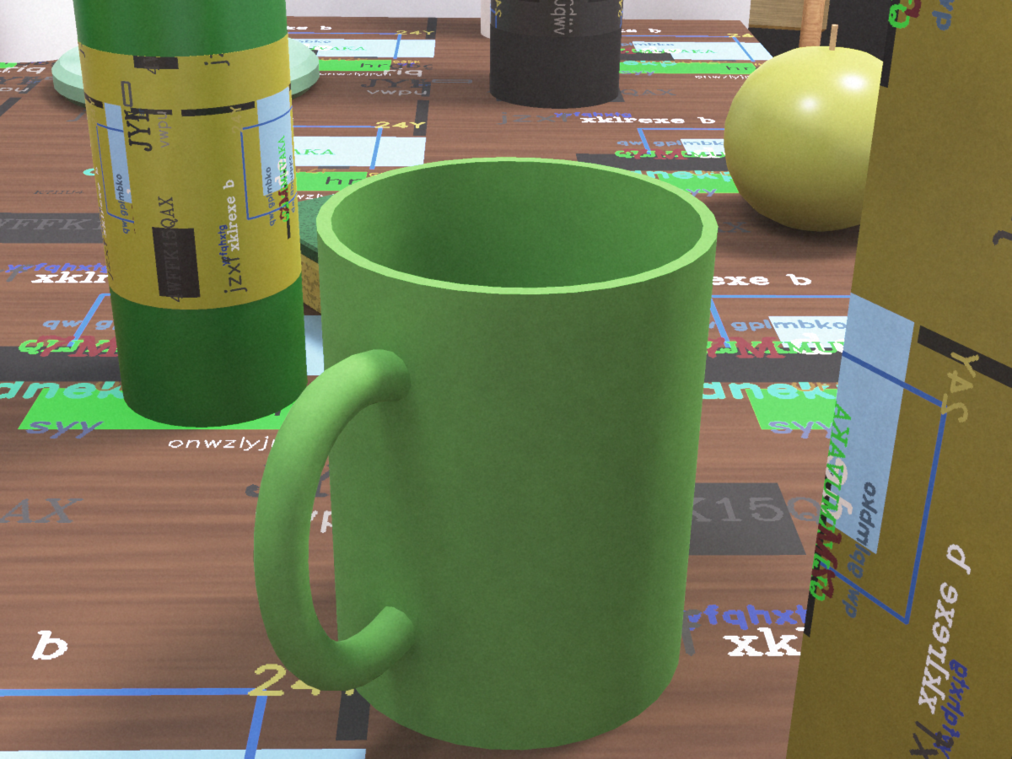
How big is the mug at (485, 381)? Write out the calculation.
Real size ≈ 13.3 cm
Opposite edges: (453, 743), (505, 157)
Size in the image = √((505 − 453)² + (743 − 157)²) = 588 px
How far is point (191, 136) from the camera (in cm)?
37.6
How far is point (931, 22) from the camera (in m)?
0.192
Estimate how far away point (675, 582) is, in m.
0.296
